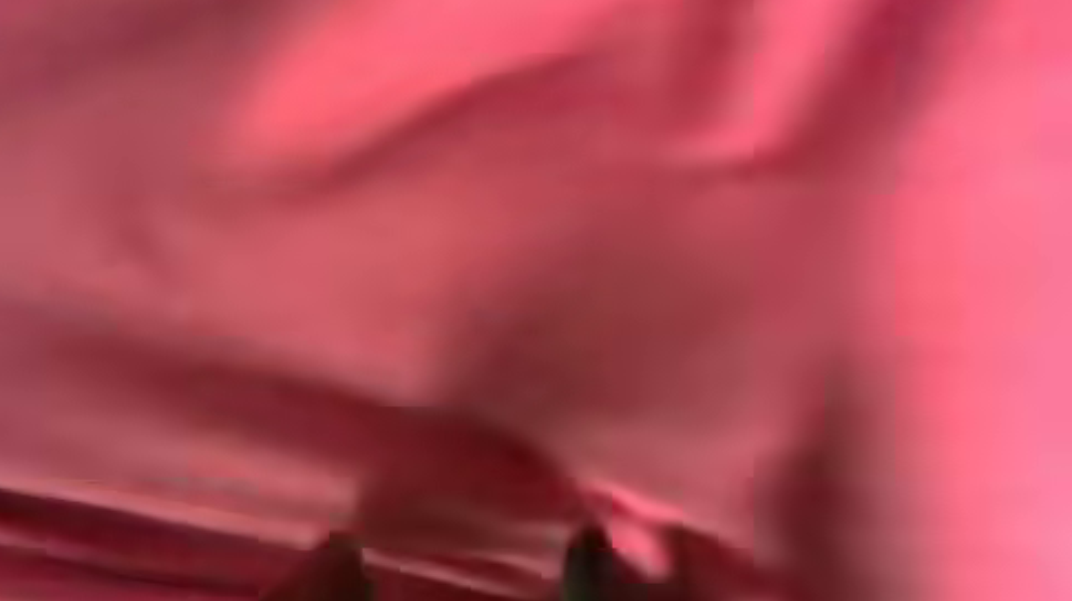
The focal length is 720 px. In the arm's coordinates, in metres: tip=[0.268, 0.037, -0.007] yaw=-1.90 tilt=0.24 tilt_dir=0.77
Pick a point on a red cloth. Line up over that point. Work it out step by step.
Red cloth: pixel (429, 228)
Where the gripper would land: (468, 554)
Offset right in the image ≈ -0.004 m
Offset up in the image ≈ 0.046 m
Image right, in the arm's axes = (cos(yaw), sin(yaw)) = (cos(-1.90), sin(-1.90)) = (-0.323, -0.946)
Image up, in the arm's axes = (-sin(yaw), cos(yaw)) = (0.946, -0.323)
Move = offset right · image right + offset up · image up = -0.004 · (-0.323, -0.946) + 0.046 · (0.946, -0.323) = (0.045, -0.011) m
New position = tip + move = (0.268, 0.037) + (0.045, -0.011) = (0.313, 0.026) m
Length of the move = √(0.045² + (-0.011)²) = 0.046 m
Lined up already (within 0.02 m)? 0.046 ≥ 0.02, so no
